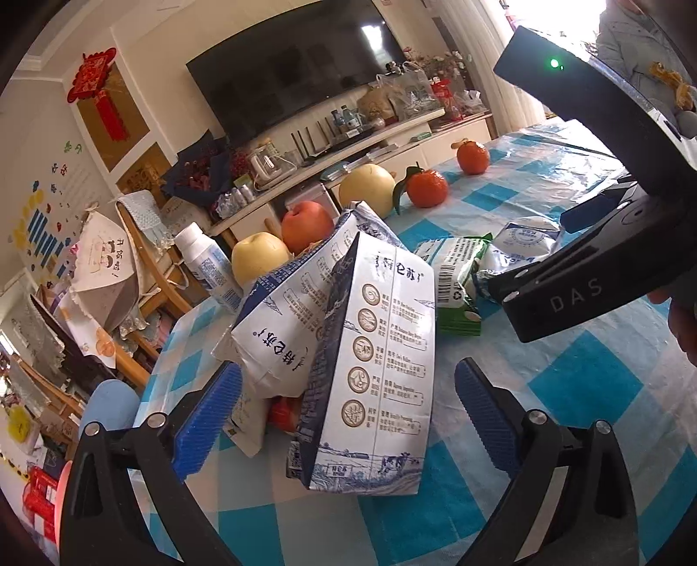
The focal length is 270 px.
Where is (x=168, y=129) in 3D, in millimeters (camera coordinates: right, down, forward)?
(-1099, -956, 1126)

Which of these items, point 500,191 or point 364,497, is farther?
point 500,191

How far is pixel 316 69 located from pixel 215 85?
1.938 ft

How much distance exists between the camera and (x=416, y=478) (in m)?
0.097

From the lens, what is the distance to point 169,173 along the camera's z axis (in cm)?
116.2

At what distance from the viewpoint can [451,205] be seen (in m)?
0.305

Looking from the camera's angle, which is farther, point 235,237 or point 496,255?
point 235,237

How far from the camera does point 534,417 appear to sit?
0.061 meters

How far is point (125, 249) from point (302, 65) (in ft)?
4.484

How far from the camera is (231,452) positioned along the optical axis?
0.556ft

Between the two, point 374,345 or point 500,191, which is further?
point 500,191

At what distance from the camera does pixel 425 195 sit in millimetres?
316

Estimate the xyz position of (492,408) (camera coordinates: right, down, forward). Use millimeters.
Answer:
(47, 39, 73)

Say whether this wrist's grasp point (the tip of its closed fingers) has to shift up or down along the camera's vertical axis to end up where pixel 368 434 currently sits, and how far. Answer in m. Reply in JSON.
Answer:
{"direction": "down", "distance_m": 0.024}

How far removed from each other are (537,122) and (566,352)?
73.70 inches

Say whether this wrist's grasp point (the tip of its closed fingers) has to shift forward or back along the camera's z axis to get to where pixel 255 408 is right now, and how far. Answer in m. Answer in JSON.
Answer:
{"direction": "forward", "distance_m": 0.022}

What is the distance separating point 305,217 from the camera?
1.118 ft

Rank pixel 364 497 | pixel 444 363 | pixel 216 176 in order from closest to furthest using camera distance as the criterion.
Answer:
pixel 364 497
pixel 444 363
pixel 216 176

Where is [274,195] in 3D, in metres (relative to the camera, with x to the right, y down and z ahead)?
(-0.379, -0.466, 1.250)

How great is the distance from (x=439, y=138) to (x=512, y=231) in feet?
4.635

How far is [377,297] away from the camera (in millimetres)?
129

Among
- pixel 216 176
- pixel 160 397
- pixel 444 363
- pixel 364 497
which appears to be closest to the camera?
pixel 364 497

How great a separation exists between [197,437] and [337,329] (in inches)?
2.91

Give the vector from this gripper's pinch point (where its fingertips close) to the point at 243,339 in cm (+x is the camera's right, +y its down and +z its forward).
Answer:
(-5.7, -0.7, 0.4)

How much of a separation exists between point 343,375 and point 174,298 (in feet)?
4.429

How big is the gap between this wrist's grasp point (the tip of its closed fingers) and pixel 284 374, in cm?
4.1

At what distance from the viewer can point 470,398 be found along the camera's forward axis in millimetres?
91
